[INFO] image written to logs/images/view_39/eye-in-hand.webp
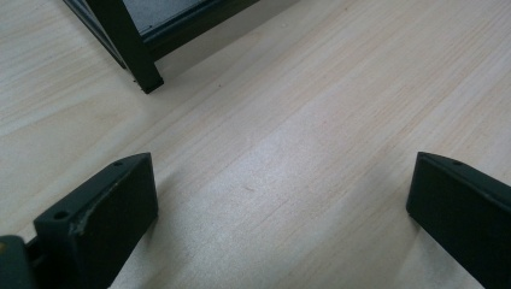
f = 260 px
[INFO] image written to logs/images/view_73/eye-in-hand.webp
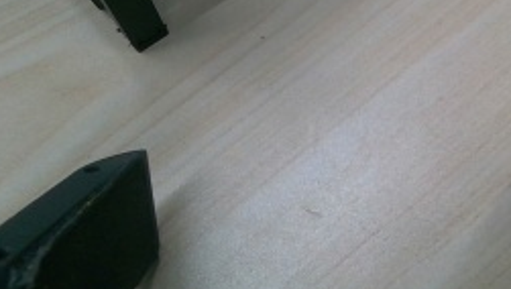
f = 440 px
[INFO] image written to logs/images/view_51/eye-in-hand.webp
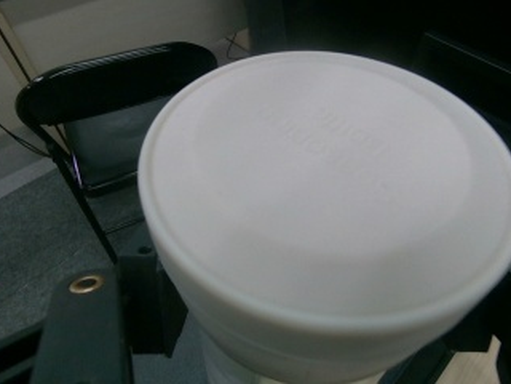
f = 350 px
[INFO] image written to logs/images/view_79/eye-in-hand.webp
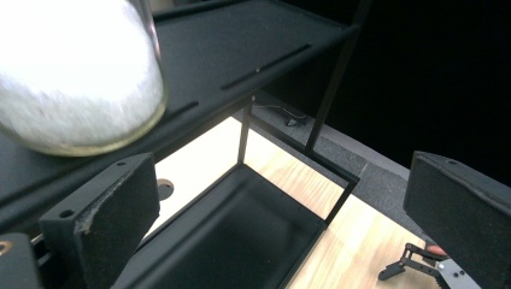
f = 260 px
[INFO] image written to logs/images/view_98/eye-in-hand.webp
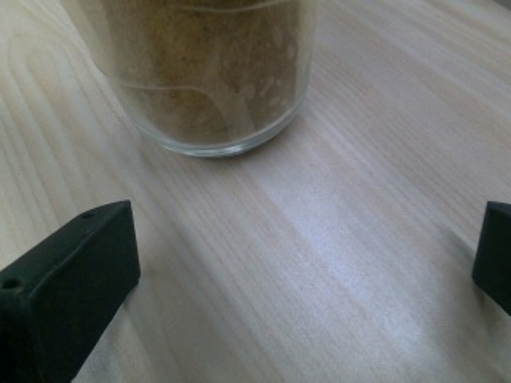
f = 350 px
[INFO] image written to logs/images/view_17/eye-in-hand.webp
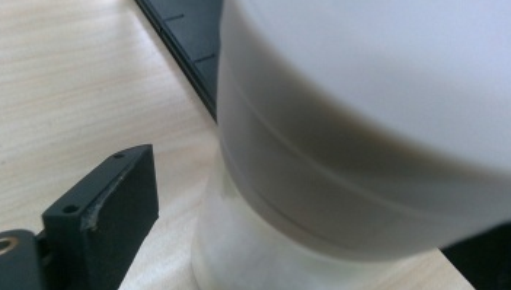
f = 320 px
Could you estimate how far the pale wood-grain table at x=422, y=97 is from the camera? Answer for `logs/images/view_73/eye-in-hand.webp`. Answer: Around 12.8 cm
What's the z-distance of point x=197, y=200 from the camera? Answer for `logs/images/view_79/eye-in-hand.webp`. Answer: Around 41.7 cm
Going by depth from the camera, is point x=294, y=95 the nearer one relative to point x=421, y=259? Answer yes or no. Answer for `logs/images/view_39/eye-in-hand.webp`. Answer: No
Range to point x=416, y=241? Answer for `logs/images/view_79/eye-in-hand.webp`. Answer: Around 42.2 cm
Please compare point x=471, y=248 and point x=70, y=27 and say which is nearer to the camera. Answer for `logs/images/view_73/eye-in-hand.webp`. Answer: Point x=471, y=248
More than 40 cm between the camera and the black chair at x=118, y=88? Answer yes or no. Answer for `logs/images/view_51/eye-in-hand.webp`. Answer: Yes
